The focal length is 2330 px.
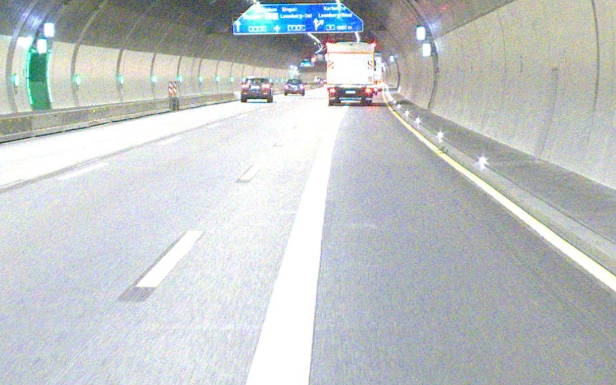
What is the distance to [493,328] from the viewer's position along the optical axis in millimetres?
14234

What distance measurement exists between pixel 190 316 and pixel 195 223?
31.3ft

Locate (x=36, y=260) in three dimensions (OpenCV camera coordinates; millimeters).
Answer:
(-2206, 544, 19010)

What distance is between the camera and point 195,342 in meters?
13.4

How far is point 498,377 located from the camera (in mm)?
12010

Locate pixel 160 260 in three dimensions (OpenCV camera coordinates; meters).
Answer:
(-1.21, 0.56, 19.24)

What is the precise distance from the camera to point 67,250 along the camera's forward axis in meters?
20.0

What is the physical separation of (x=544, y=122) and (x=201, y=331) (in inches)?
1260

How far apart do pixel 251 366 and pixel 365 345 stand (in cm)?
112

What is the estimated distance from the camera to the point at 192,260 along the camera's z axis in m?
19.3

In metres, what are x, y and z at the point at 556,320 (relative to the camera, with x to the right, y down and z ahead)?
(1.56, 0.80, 14.66)

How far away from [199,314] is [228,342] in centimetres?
149

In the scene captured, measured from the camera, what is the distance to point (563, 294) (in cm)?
1642

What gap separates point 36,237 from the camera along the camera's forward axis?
21.7 m

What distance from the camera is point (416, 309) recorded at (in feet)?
49.9

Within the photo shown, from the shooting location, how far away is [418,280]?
57.5 feet

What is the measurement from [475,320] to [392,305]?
111cm
